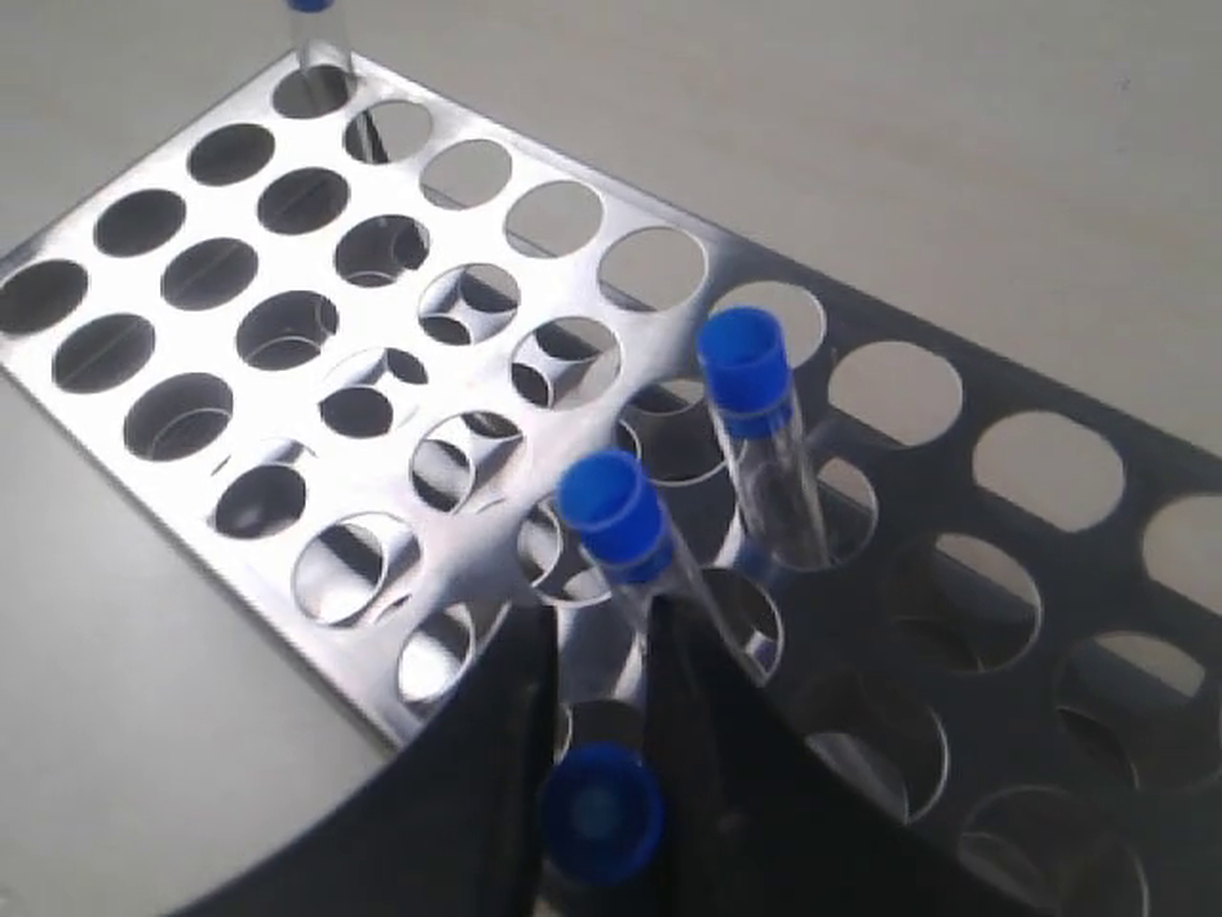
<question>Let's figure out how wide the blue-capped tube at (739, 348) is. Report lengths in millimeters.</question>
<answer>The true width of the blue-capped tube at (739, 348) is 12 mm.</answer>
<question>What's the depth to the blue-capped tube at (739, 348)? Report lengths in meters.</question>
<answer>The blue-capped tube at (739, 348) appears at a camera distance of 0.125 m.</answer>
